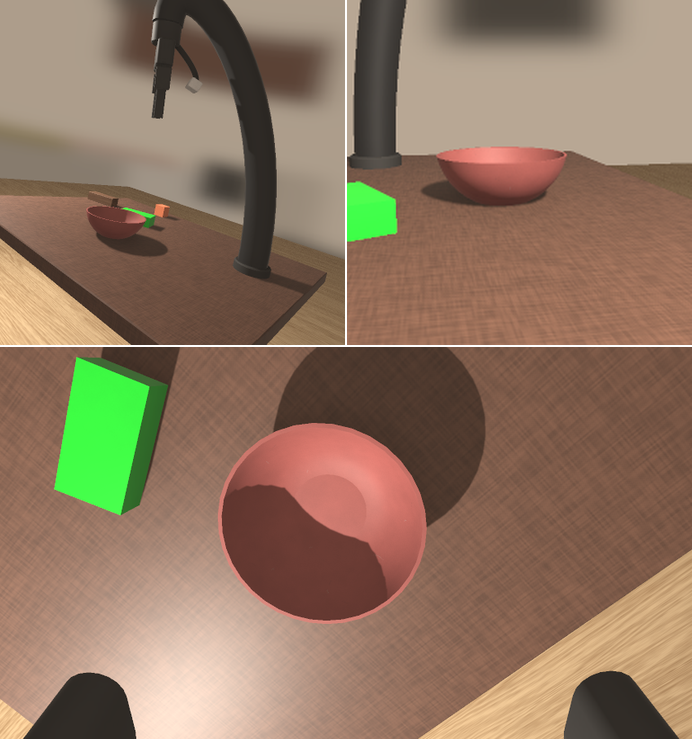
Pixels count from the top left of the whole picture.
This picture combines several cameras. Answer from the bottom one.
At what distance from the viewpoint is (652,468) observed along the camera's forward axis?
38.1 centimetres

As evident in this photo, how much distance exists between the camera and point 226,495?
1.193ft

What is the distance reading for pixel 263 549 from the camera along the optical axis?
40.9cm

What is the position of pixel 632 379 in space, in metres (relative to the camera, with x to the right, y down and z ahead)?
(0.212, -0.120, 0.361)

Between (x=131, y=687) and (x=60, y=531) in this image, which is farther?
(x=131, y=687)

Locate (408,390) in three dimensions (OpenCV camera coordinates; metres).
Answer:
(0.048, -0.118, 0.378)

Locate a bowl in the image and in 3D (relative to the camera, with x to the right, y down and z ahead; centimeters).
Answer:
(321, 524), at (-2.1, -1.6, 41.7)

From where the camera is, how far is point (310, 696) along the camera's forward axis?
1.583 ft

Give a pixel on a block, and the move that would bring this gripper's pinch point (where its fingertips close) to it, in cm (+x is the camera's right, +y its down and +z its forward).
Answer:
(108, 434), offset (-18.4, -11.8, 28.0)

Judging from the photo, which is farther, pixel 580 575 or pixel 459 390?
pixel 580 575

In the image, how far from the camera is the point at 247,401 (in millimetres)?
392

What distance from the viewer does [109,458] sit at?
1.265 ft

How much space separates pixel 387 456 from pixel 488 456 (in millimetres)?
93

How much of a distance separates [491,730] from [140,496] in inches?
47.07

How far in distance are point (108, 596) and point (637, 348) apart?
0.49m

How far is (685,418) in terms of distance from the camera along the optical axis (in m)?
0.37

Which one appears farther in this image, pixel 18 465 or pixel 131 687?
pixel 131 687

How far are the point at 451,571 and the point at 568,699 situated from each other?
3.420 feet

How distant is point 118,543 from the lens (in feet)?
1.46
